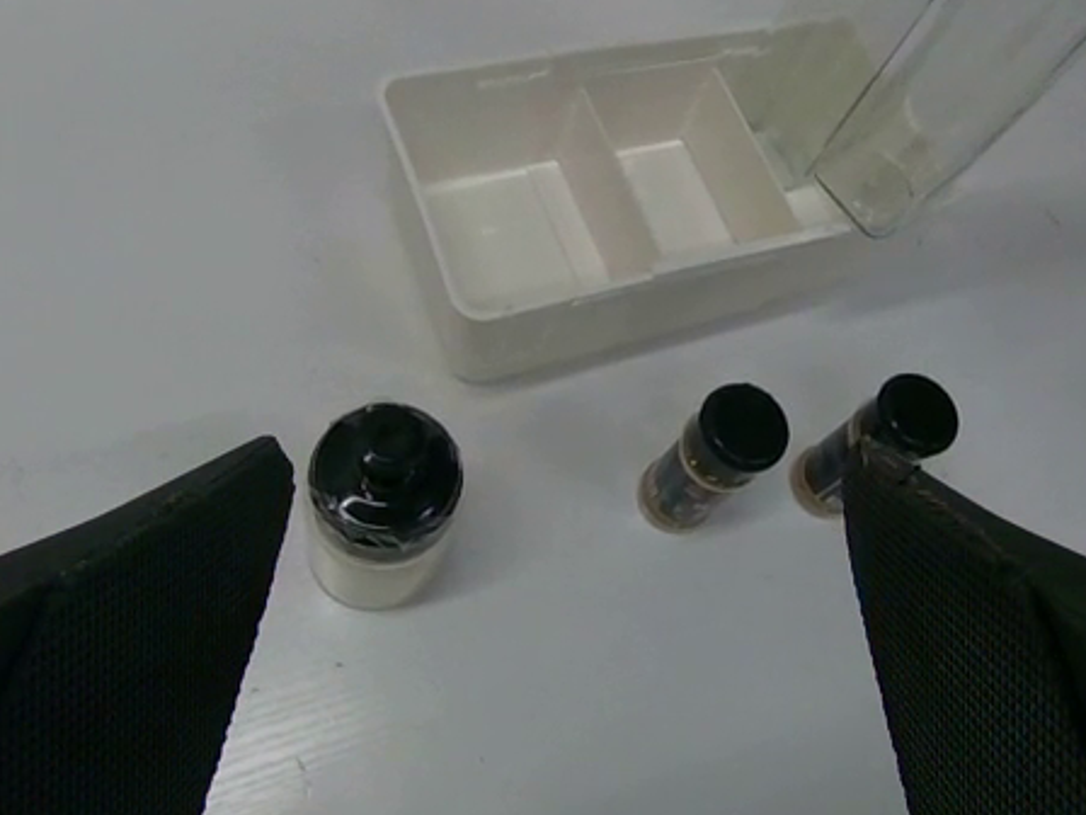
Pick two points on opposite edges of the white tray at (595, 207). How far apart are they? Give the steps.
True size ~ 15.8 cm
Edge pixels: (589, 51), (654, 338)
Apparent size = sqrt((654 - 589)**2 + (338 - 51)**2) = 294 px
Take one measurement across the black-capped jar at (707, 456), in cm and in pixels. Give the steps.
True size ~ 3.4 cm
Edge pixels: (685, 434), (739, 489)
Apparent size = sqrt((739 - 685)**2 + (489 - 434)**2) = 77 px
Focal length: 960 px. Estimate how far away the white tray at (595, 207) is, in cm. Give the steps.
Distance from the camera = focal length * true size / apparent size = 960 * 15.8 / 294 = 51.6 cm
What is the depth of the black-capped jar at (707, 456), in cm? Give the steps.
Distance from the camera = focal length * true size / apparent size = 960 * 3.4 / 77 = 42.4 cm
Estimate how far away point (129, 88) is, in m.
0.532
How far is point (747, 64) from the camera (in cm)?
56.2
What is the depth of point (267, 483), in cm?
13.8
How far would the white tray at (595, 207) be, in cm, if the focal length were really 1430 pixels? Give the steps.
Distance from the camera = focal length * true size / apparent size = 1430 * 15.8 / 294 = 76.9 cm
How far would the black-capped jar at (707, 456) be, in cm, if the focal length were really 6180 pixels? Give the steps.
Distance from the camera = focal length * true size / apparent size = 6180 * 3.4 / 77 = 272.9 cm
